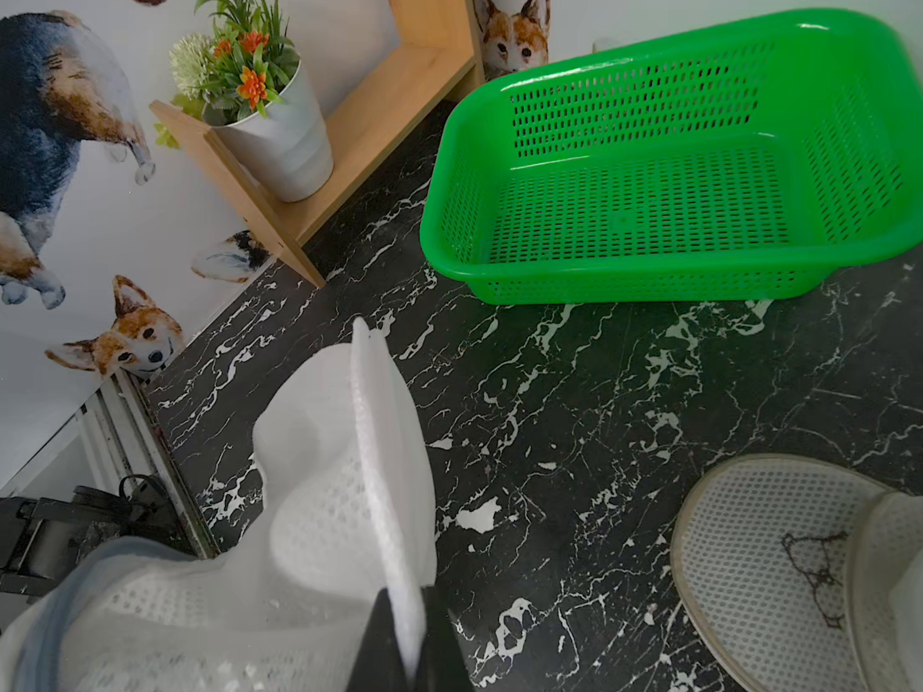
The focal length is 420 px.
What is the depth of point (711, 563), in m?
0.30
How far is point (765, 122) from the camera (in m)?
0.43
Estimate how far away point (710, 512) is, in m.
0.32
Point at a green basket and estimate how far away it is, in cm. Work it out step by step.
Pixel: (717, 162)
Edges: (652, 41), (707, 299)
Apparent span = sqrt((707 - 652)**2 + (299 - 41)**2) = 264 px
Actual span ~ 26.1 cm
Distance from the camera = focal length * actual span / apparent span = 420 * 26.1 / 264 = 41.5 cm
